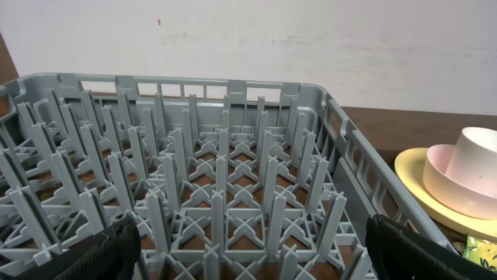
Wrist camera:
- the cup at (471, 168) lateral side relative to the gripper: Right
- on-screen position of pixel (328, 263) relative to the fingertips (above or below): Below
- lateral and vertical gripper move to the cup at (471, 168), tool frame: 27.4 cm right, then 9.4 cm down
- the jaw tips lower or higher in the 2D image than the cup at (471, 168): Lower
